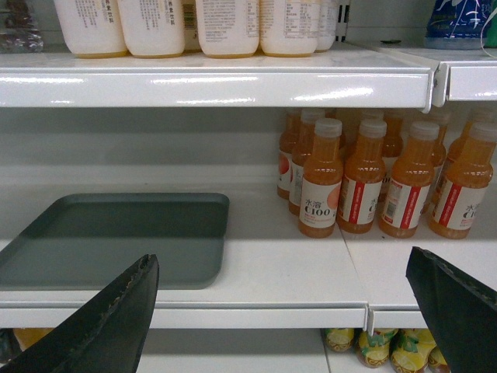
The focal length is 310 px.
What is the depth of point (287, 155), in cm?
59.5
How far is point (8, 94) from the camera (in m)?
0.261
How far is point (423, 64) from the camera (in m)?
0.290
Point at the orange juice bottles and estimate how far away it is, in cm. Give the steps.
Position in the image: (366, 183)
Edge pixels: (354, 233), (373, 117)
Size in pixels = √((373 - 354)² + (233 - 117)²) = 118 px
Actual size ≈ 19.7 cm
Distance = focal length × actual size / size in pixels = 310 × 19.7 / 118 = 51.8 cm
